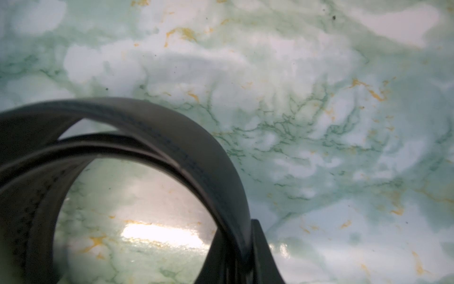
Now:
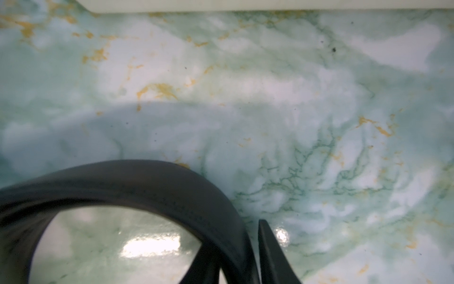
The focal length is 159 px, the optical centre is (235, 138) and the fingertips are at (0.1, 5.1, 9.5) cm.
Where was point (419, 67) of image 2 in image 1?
[416, 42]
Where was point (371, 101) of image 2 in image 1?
[366, 66]
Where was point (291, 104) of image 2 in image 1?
[290, 59]
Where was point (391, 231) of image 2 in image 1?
[376, 193]
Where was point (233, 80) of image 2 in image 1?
[243, 32]
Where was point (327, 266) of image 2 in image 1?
[309, 213]
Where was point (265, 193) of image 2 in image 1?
[259, 133]
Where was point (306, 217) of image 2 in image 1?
[294, 162]
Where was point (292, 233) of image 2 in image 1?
[279, 174]
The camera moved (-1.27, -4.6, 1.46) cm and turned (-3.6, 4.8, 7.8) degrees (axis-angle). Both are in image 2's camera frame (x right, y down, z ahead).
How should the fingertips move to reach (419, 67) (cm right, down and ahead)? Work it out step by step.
In image 1: (416, 42)
Lens distortion: small
With the camera's turn undone = (416, 42) rotated by (3.6, -4.8, -7.8) degrees = (381, 14)
Shift in y = 14 - 67 = -53 px
Pixels from centre = 14 - 138 = -124 px
Depth = (focal length * move down - pixels from centre * move ahead) / shift = (159 * (-4.6) - (-124) * 1.46) / (-53) = (-731.4 - (-181.04)) / (-53) = -550.36 / (-53) = 10.4 cm
Right of the camera ≈ 12.1 cm
Down from the camera ≈ -4.4 cm
From the fingertips = (right, down, depth) - fingertips = (12.1, -4.4, 10.4) - (0.1, 5.1, 9.5) = (12.0, -9.5, 0.9) cm
Between the fingers? no
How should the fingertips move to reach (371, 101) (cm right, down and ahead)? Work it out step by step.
In image 1: (366, 66)
Lens distortion: small
With the camera's turn undone = (366, 66) rotated by (3.6, -4.8, -7.8) degrees = (338, 42)
Shift in y = 42 - 101 = -59 px
Pixels from centre = 42 - 138 = -96 px
Depth = (focal length * move down - pixels from centre * move ahead) / shift = (159 * (-4.6) - (-96) * 1.46) / (-59) = (-731.4 - (-140.16)) / (-59) = -591.24 / (-59) = 10.0 cm
Right of the camera = (x - centre x) * depth / focal length = (371 - 235) * 10.0 / 159 = 8.6 cm
Down from the camera = (y - centre y) * depth / focal length = (101 - 138) * 10.0 / 159 = -2.3 cm
From the fingertips = (right, down, depth) - fingertips = (8.6, -2.3, 10.0) - (0.1, 5.1, 9.5) = (8.5, -7.4, 0.5) cm
Between the fingers? no
